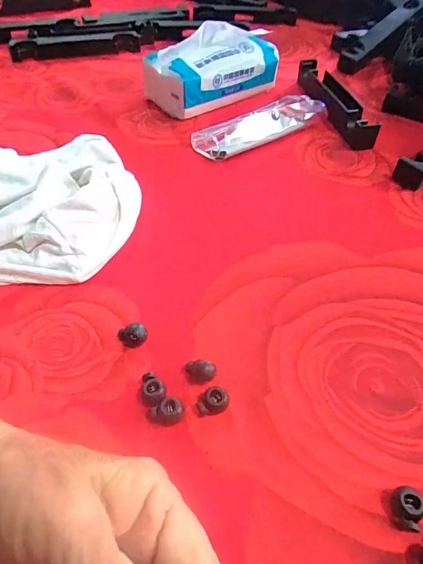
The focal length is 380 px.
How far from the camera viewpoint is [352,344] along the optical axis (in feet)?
0.852

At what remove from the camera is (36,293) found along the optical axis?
290 mm

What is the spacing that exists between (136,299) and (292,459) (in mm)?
155

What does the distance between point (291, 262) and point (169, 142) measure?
0.735 ft

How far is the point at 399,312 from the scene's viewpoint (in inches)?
10.89

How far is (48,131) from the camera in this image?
17.45 inches

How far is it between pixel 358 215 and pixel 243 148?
14.5 cm

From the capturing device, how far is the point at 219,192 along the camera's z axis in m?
0.380

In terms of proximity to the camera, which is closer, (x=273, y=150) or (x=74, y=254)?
(x=74, y=254)

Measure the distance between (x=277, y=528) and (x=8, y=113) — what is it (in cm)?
52.3

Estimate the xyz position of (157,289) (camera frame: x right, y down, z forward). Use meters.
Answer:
(-0.042, 0.006, 0.297)

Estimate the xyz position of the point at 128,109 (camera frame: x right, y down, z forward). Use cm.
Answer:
(-10.7, -22.0, 48.3)

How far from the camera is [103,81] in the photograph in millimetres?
537

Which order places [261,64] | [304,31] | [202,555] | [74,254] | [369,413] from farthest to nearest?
1. [304,31]
2. [261,64]
3. [74,254]
4. [369,413]
5. [202,555]

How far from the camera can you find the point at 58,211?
0.940ft

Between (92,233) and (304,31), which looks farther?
(304,31)

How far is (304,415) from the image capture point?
0.752ft

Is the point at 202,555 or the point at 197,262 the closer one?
the point at 202,555

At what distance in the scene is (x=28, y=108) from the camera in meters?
0.477

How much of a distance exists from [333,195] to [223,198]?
0.105 metres

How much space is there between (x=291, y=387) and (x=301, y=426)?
0.98 inches

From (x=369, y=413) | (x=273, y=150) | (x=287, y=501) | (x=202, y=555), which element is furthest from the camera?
(x=273, y=150)

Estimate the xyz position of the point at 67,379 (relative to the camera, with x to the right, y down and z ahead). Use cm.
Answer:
(-9.2, 6.3, 24.3)
